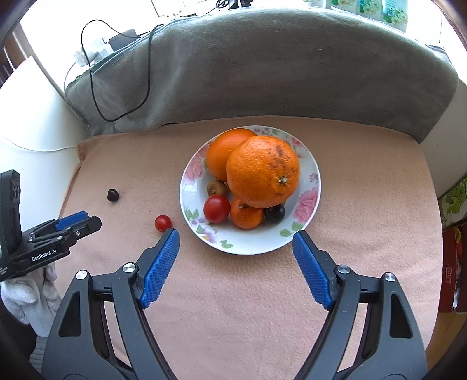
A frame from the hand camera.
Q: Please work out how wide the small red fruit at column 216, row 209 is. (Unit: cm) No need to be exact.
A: 3
